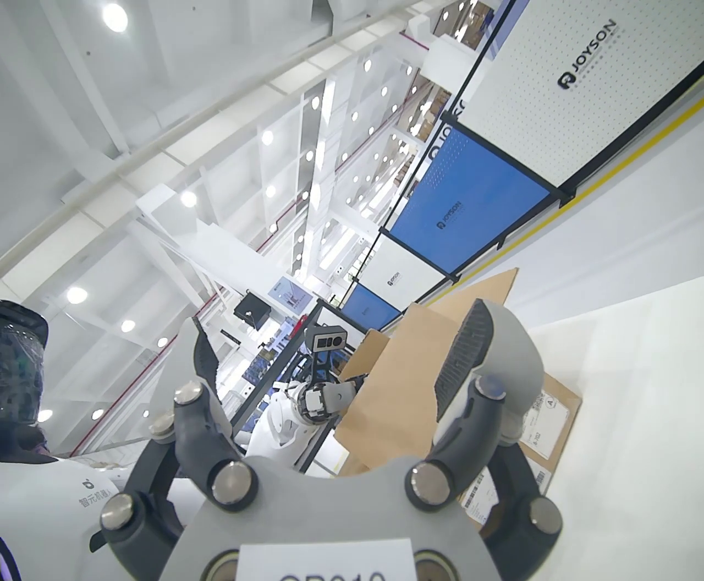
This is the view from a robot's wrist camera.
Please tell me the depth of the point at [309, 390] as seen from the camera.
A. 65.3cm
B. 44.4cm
B

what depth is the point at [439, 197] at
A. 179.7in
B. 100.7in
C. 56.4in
B

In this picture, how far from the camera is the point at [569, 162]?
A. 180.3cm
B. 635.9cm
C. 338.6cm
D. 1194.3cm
A

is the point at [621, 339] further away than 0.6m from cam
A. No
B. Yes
A

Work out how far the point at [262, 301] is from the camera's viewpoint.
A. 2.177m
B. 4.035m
B

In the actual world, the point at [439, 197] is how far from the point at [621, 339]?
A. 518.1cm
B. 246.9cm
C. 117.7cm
B

